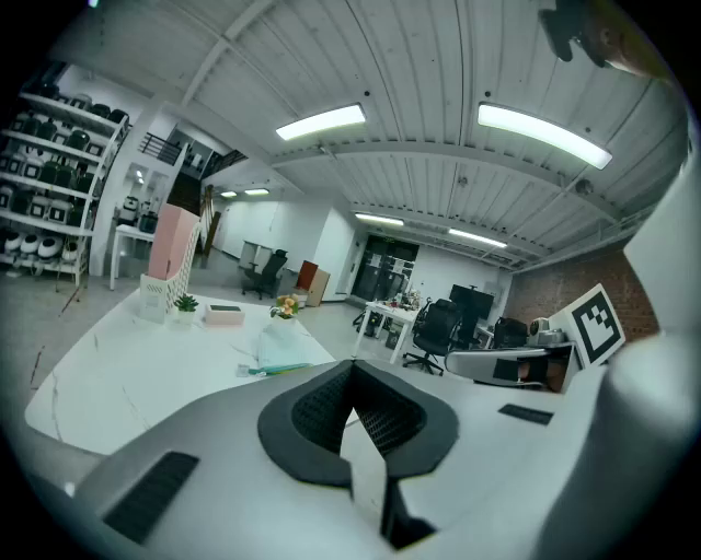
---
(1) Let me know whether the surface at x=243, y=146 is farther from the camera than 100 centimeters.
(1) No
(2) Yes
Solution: (2)
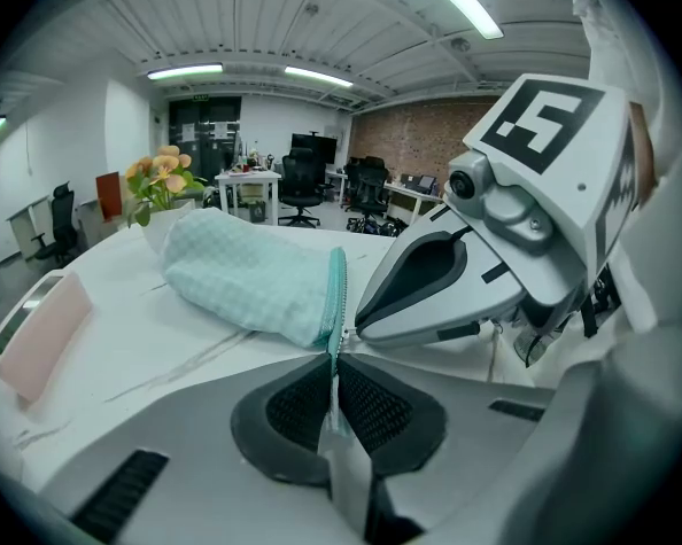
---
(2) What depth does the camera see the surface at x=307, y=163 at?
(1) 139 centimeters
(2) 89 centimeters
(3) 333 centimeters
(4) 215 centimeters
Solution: (4)
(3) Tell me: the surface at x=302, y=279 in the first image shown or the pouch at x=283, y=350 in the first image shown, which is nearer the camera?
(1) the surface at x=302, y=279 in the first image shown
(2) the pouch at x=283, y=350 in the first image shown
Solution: (2)
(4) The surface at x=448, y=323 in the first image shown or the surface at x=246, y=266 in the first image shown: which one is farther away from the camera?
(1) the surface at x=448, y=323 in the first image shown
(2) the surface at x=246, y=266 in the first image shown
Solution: (2)
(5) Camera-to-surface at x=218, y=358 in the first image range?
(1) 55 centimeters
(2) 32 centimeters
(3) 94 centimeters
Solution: (2)
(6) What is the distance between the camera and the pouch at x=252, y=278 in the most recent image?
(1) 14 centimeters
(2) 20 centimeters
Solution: (1)
